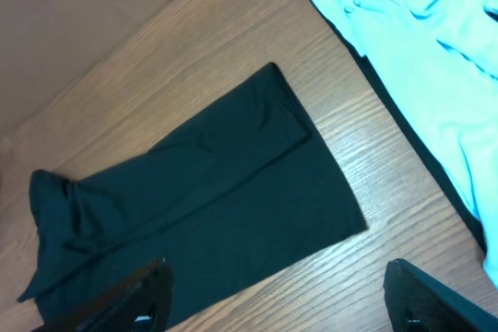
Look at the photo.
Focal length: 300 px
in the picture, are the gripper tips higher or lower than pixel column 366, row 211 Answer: lower
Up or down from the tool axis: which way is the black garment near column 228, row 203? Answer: down
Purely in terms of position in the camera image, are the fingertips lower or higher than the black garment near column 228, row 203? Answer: lower
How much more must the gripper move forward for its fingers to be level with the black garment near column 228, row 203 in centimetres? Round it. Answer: 32 cm
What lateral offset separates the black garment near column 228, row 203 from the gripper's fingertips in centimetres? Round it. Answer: 8 cm left
